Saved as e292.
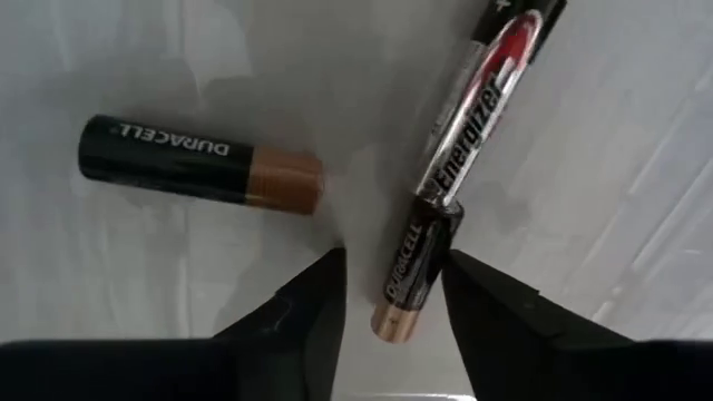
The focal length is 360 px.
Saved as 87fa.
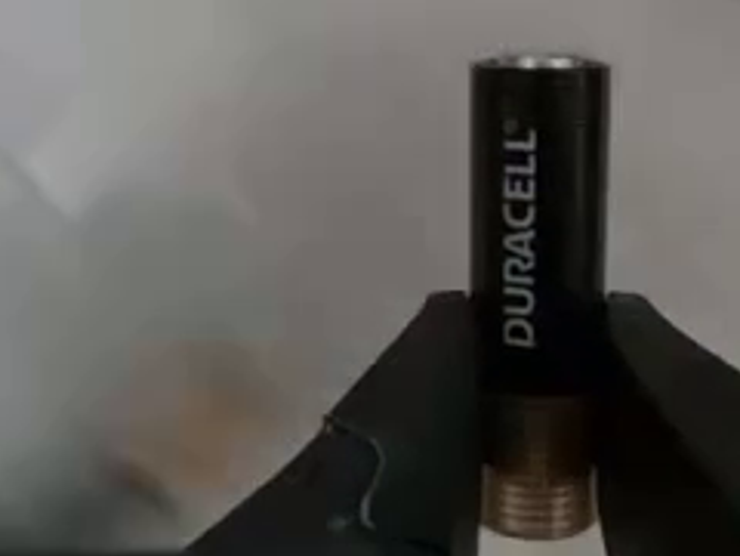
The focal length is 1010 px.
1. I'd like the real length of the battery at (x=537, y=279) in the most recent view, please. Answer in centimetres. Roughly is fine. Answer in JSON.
{"value_cm": 5}
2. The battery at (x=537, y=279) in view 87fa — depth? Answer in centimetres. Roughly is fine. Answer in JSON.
{"value_cm": 9}
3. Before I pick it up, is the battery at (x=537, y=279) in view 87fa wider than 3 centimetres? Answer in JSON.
{"value": false}
